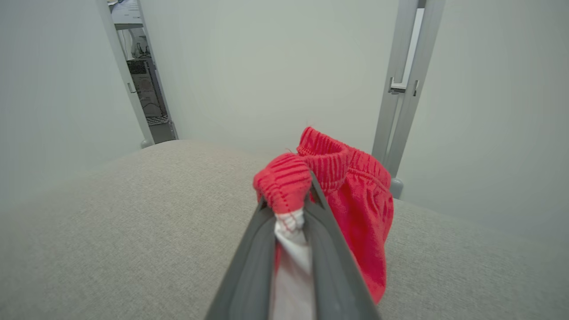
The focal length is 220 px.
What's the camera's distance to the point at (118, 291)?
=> 21.9 centimeters.
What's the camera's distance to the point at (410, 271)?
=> 23.1 centimeters.
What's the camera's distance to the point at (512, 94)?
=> 40.1 centimeters.
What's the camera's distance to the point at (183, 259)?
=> 24.8 centimeters.
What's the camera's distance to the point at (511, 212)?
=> 48.2 centimeters.
